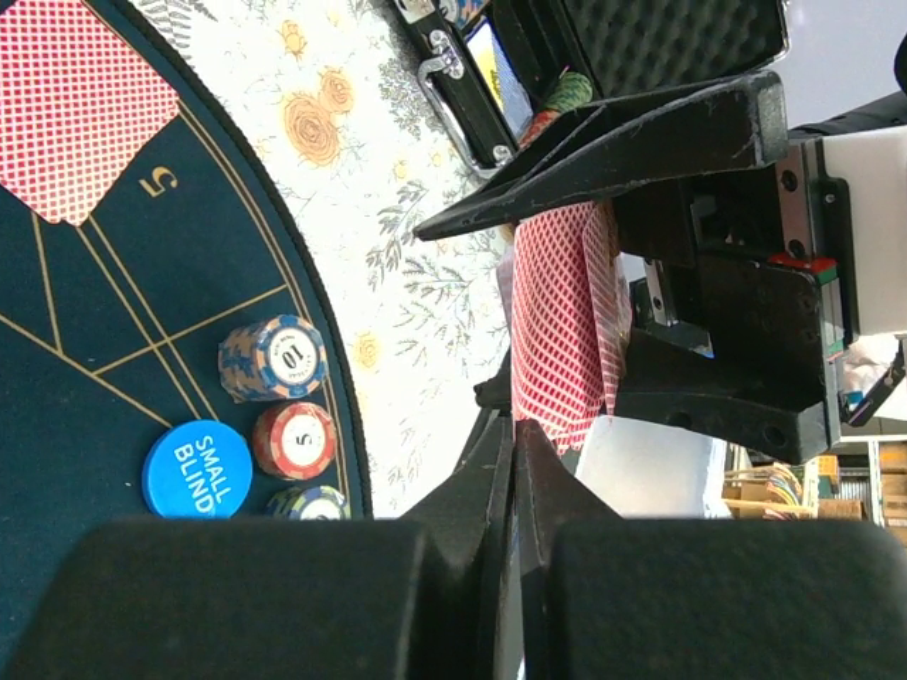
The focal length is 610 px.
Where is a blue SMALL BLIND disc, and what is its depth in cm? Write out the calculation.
Location: (197, 469)
Edges: (143, 468), (252, 468)
Apparent size = 252 - 143 = 109 px
Physical size ≈ 4.8 cm
Depth = focal length × physical size / apparent size = 610 × 4.8 / 109 = 26.9 cm
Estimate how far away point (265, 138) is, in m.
0.343
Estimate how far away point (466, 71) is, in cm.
45.4
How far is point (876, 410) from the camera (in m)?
1.484
